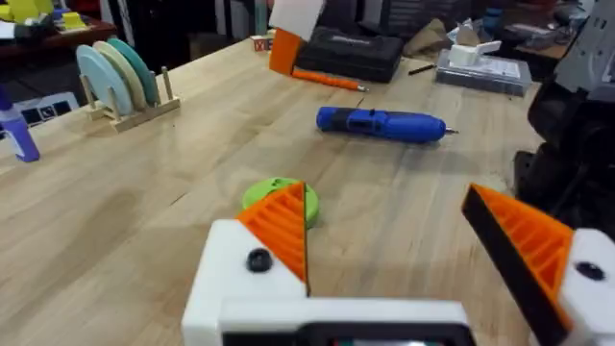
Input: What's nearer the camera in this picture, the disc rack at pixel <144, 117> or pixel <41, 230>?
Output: Pixel <41, 230>.
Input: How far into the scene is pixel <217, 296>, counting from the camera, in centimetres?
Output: Approximately 11.9 cm.
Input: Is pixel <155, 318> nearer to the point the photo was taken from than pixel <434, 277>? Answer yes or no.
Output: Yes.
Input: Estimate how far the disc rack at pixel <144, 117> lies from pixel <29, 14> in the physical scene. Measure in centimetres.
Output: Approximately 112.9 cm.
